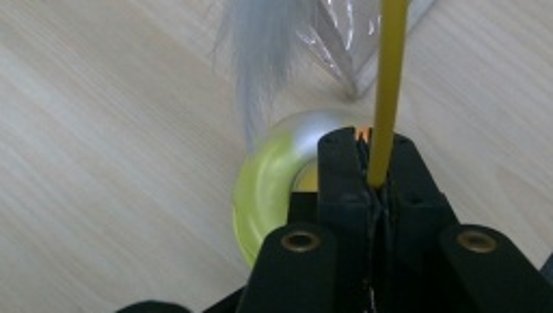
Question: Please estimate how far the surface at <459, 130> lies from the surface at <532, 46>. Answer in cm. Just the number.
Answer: 7.2

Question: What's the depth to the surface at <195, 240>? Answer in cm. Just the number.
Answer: 28.1

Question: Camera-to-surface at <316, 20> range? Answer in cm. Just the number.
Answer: 28.2

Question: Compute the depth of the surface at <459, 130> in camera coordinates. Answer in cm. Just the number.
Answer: 27.8

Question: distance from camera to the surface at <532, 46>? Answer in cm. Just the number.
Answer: 27.8

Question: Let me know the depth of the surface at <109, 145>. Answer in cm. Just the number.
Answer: 28.5

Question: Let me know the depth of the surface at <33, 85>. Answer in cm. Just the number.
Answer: 28.8

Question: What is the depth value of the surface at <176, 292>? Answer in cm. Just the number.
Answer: 28.0

